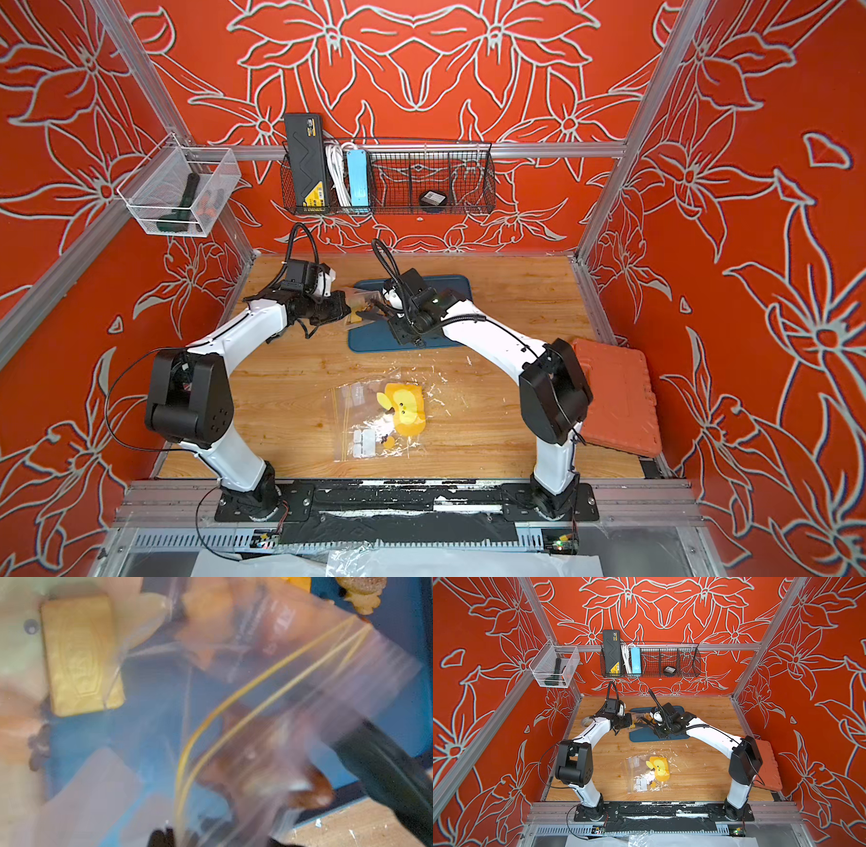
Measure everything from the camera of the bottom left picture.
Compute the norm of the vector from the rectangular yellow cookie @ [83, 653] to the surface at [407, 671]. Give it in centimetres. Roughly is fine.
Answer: roughly 31 centimetres
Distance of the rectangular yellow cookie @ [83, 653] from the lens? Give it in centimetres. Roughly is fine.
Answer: roughly 18 centimetres
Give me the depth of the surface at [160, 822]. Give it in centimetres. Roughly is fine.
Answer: roughly 20 centimetres
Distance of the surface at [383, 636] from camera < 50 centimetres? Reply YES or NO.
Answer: YES
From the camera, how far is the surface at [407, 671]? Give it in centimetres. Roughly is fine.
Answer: roughly 36 centimetres
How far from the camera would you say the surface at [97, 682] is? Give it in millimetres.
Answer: roughly 185 millimetres
